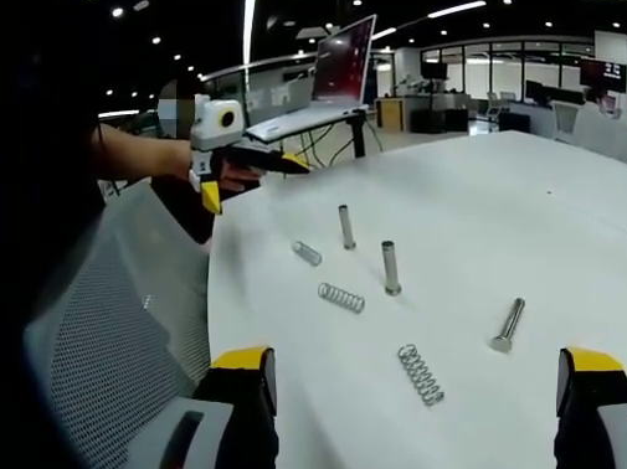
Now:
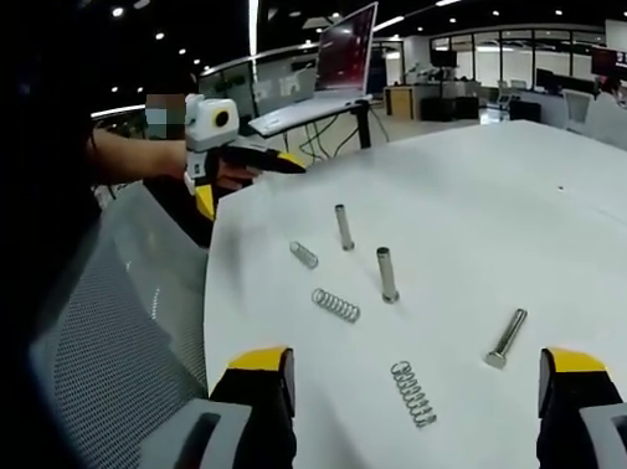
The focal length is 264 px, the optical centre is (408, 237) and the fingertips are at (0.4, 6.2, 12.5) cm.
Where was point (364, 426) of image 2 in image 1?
[372, 407]
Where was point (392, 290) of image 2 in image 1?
[395, 283]
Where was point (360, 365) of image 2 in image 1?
[365, 352]
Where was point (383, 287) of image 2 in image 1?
[386, 280]
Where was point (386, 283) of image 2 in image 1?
[390, 276]
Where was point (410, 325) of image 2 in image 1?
[413, 315]
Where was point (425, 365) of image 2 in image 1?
[431, 349]
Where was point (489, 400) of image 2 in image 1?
[495, 380]
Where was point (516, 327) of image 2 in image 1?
[517, 314]
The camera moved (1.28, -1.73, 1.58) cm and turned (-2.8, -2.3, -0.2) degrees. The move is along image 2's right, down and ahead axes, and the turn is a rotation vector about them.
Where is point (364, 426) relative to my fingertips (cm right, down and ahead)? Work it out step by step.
In image 1: (372, 407)
Lens distortion: too large to triangulate
Depth ≈ 14.8 cm
Right of the camera ≈ -3.1 cm
Down from the camera ≈ 13.2 cm
From the fingertips = (right, down, depth) − fingertips = (-3.1, 13.2, 14.8) − (0.4, 6.2, 12.5) = (-3.5, 7.0, 2.3) cm
Between the fingers? no
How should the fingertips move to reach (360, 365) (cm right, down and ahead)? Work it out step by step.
In image 1: (365, 352)
Lens distortion: too large to triangulate
Depth ≈ 19.2 cm
Right of the camera ≈ -3.8 cm
Down from the camera ≈ 10.3 cm
From the fingertips = (right, down, depth) − fingertips = (-3.8, 10.3, 19.2) − (0.4, 6.2, 12.5) = (-4.2, 4.1, 6.7) cm
Between the fingers? no
